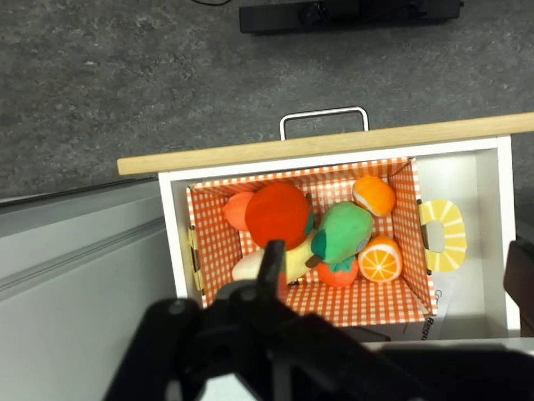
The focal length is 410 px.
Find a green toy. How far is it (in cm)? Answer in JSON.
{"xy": [342, 237], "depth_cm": 48.3}
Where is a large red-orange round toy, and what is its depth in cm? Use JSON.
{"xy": [277, 206], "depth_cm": 46.1}
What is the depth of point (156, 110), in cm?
135.1
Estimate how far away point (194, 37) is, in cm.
130.0
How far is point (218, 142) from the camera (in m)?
1.33
